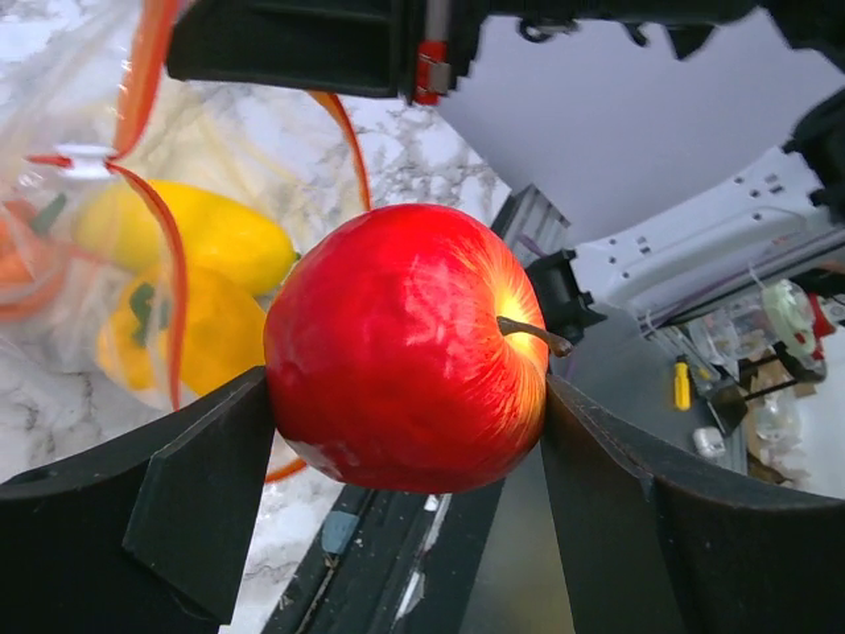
- depth of the red toy fruit at 405,375: 4.2 inches
- the red toy fruit at 405,375 width estimate: 2.7 inches
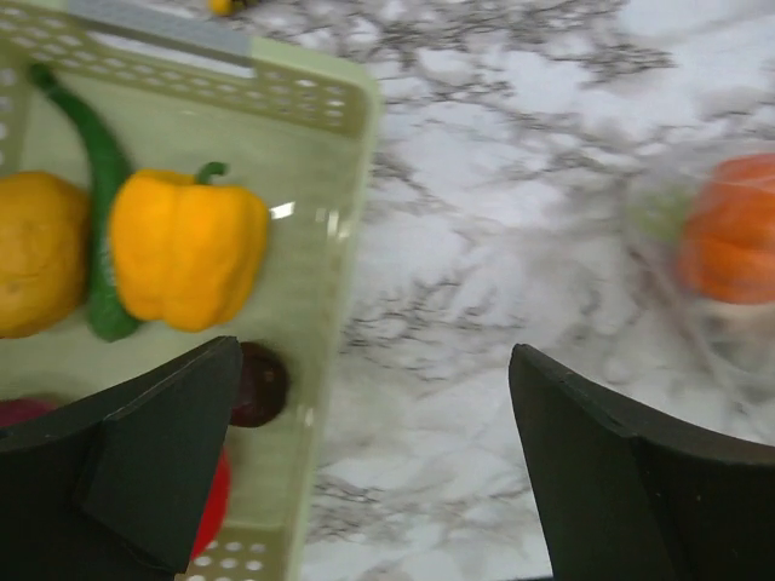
- depth of the orange toy pumpkin at 724,263: 10.2 inches
- the yellow bell pepper at 187,236 width estimate: 3.0 inches
